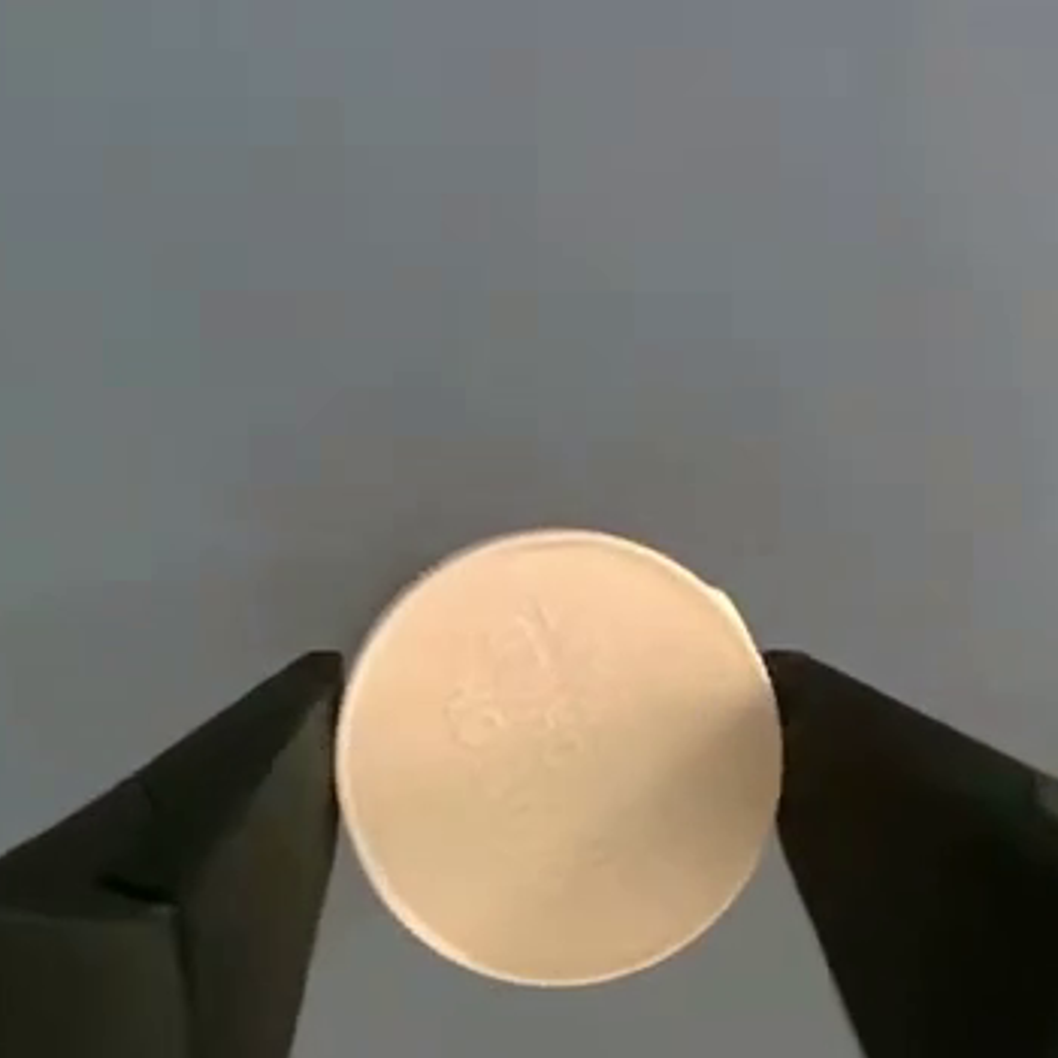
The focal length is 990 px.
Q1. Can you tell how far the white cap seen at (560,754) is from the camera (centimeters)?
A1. I'd say 9.4 cm.

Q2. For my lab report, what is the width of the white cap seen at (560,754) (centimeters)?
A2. Just about 4.3 cm.

